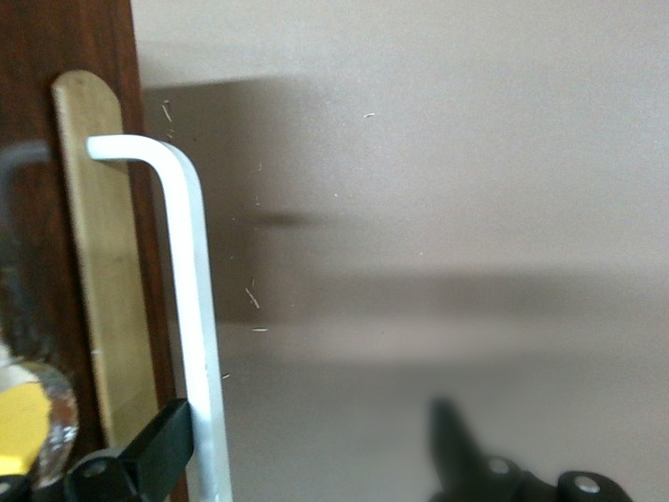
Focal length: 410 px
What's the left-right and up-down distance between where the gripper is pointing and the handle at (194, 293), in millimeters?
Left 39 mm; up 51 mm
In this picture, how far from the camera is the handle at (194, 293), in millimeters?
~139 mm
